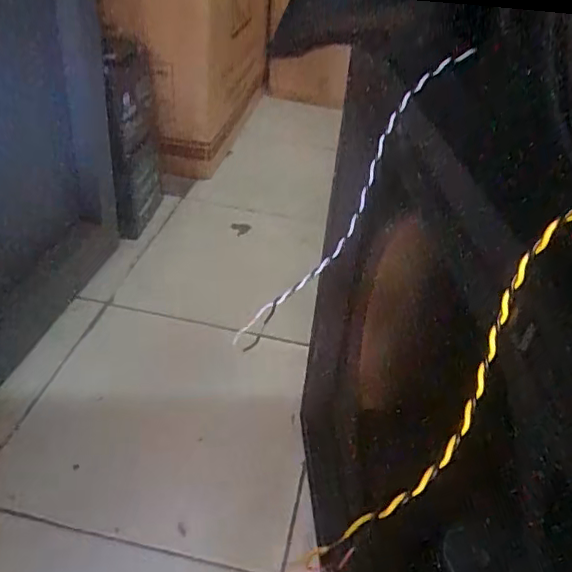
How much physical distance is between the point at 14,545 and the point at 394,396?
467 millimetres

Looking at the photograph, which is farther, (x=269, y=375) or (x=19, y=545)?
(x=269, y=375)

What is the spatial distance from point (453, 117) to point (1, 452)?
25.87 inches

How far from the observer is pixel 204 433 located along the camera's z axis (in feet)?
2.58

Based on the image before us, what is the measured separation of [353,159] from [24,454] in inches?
21.38

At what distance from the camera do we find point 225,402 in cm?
82.1

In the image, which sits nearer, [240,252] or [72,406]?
[72,406]

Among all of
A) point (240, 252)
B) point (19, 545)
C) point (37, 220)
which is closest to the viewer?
point (19, 545)

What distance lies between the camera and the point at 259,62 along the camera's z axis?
1.12m

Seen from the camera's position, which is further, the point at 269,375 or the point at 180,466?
the point at 269,375

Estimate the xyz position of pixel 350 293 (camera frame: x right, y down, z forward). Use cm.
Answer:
(7.6, 0.9, 68.7)

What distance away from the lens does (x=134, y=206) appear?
1.04 meters

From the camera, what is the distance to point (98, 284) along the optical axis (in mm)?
968

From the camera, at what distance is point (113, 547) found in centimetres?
66.5

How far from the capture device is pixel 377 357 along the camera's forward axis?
27.89 inches

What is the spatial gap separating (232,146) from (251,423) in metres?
0.66

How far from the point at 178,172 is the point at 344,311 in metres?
0.60

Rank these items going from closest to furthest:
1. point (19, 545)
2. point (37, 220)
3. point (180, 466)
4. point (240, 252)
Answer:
point (19, 545) → point (180, 466) → point (37, 220) → point (240, 252)

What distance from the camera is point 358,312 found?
2.257 ft

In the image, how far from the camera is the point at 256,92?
1.32 meters

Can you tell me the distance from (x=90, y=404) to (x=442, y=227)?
0.52 m

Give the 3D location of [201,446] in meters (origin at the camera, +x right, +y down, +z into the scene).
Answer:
(-0.112, 0.213, 0.775)

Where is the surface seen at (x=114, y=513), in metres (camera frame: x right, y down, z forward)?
(-0.201, 0.267, 0.686)
